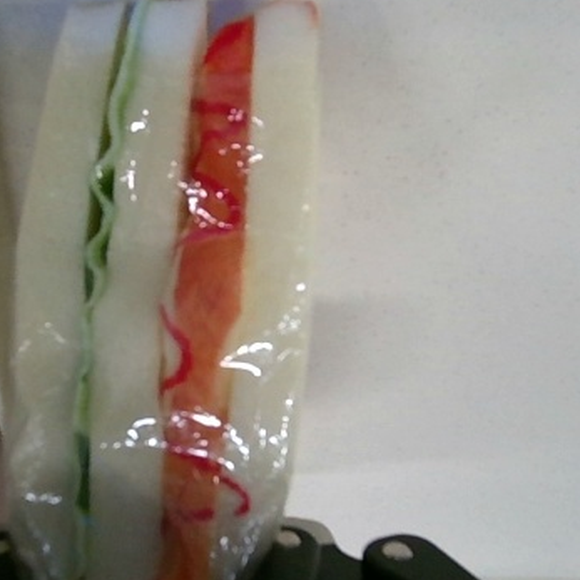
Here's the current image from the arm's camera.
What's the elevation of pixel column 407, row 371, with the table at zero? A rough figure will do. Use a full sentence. Measured up from the table, pixel column 407, row 371 is at 0 centimeters.
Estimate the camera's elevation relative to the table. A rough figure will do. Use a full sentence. The camera is 14 centimeters above the table.
